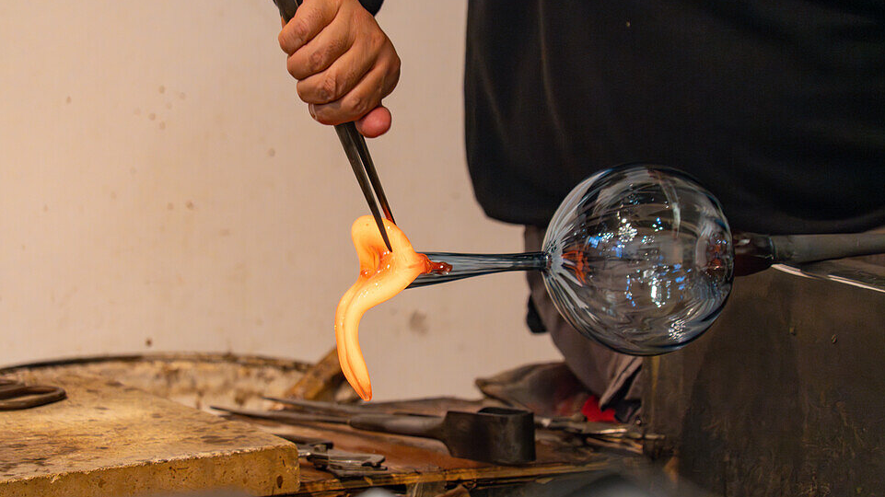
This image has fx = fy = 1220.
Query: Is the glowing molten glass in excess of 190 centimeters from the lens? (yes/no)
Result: no
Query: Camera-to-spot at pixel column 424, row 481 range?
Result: 96.0 centimeters
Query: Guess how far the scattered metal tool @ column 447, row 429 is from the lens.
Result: 102.8 centimeters
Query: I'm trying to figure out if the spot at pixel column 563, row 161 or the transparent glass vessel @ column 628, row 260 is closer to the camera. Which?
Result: the transparent glass vessel @ column 628, row 260
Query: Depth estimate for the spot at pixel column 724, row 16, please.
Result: 110.4 centimeters
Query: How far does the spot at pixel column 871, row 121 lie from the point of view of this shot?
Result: 106.1 centimeters
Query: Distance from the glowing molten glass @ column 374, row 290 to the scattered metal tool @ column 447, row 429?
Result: 23.3 centimeters
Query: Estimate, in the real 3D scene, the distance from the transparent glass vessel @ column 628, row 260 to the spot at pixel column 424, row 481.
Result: 25.7 centimeters
